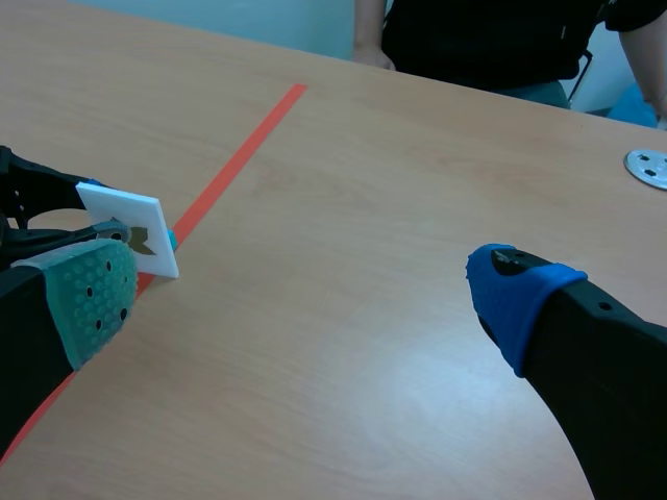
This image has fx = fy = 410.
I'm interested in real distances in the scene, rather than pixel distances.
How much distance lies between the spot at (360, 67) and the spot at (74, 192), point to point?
about 18.0 in
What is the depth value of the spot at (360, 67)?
about 24.6 in
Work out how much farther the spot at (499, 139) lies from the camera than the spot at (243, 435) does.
about 9.5 in
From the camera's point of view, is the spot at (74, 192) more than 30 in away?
no
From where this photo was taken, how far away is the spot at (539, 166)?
about 19.6 in
